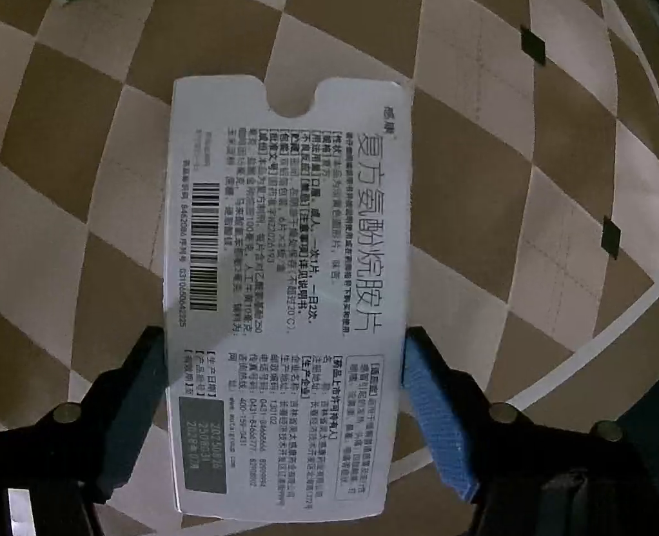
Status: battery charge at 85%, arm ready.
[request] Depth of the point at x=1, y=197 from the viewer?
[reply] The camera is separated from the point at x=1, y=197 by 123 mm.
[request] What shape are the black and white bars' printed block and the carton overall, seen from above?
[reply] Rectangular
[request] Which is farther out, the point at x=244, y=108 or the point at x=558, y=162?
[reply] From the camera's viewpoint, the farther of the point at x=244, y=108 and the point at x=558, y=162 is the point at x=558, y=162.
[request] In this image, which is closer: the flat white medicine box located at x=286, y=281 or the point at x=434, y=53?
[reply] Comparing how far the flat white medicine box located at x=286, y=281 and the point at x=434, y=53 are from the camera, the nearer is the flat white medicine box located at x=286, y=281.
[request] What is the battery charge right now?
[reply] The battery charge is at 85%.
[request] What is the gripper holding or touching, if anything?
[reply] A flat white medicine box
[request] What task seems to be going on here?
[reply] Picking up or placing a box
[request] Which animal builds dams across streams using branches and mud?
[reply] The beaver
